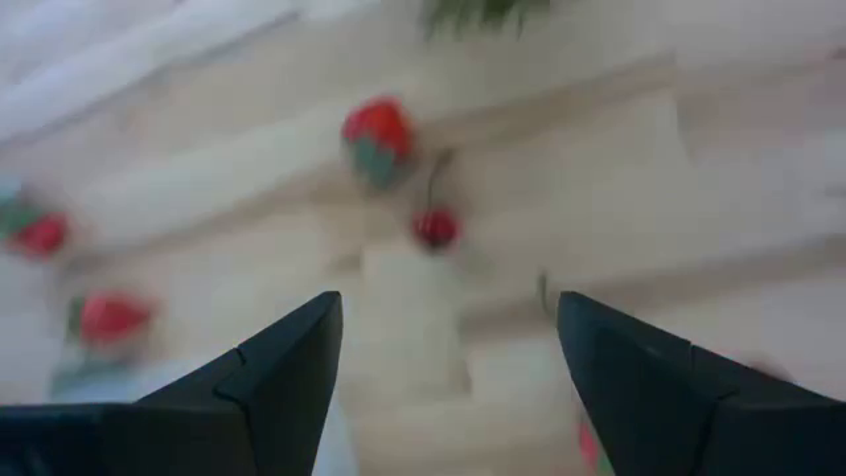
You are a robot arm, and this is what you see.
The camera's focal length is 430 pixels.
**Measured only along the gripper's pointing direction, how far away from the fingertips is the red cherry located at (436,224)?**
approx. 4.9 inches

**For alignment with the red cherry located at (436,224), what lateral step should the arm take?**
left by 0.1 inches

